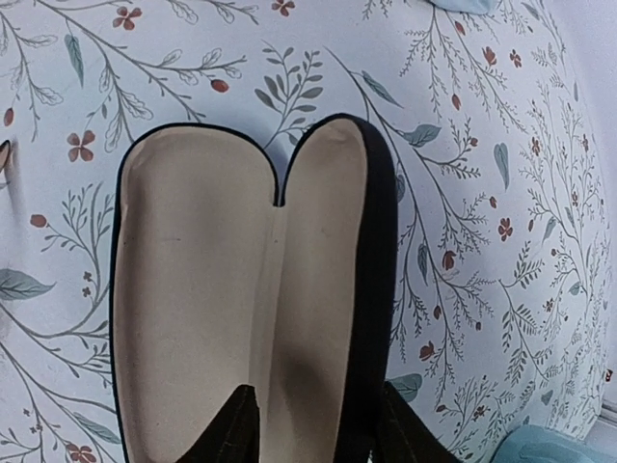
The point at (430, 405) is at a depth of 18.3 centimeters.
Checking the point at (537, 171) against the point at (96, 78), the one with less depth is the point at (96, 78).
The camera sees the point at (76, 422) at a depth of 10.9 centimeters.
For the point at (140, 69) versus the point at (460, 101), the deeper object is the point at (460, 101).
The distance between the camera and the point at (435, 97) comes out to 17.3 centimeters.
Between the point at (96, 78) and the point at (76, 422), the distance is 15.6 centimeters.
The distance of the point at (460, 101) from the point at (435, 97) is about 2.2 centimeters.
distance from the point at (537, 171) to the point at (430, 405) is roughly 19.3 centimeters
